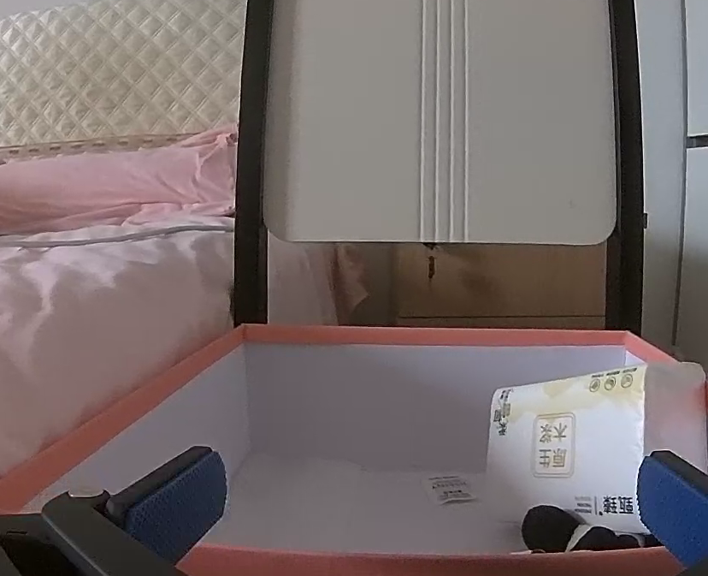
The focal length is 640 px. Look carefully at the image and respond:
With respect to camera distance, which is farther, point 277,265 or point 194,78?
point 194,78

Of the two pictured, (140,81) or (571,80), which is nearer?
(571,80)

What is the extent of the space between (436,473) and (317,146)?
10.58 inches

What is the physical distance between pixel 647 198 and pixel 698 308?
10.70 inches

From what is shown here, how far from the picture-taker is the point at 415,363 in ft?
1.515

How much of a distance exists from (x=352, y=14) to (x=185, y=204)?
49.9 centimetres

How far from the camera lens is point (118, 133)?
4.056ft

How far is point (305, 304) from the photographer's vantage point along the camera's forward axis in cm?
81.1

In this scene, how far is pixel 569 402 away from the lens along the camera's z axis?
0.324 m

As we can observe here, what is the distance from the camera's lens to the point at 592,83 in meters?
0.483

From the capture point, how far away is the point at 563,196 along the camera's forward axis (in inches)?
19.29

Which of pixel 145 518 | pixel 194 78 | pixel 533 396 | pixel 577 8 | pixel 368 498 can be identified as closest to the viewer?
pixel 145 518

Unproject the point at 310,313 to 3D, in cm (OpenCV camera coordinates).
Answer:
(-5.7, 3.3, 83.6)

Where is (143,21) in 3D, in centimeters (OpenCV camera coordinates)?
(-45.7, -55.7, 122.0)

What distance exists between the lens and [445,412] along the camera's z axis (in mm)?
463

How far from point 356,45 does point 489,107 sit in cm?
11.9

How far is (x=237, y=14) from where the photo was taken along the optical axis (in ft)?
3.983

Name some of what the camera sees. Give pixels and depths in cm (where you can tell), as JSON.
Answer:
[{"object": "coral box", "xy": [437, 562]}, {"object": "packet", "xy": [565, 442], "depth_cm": 31.8}]
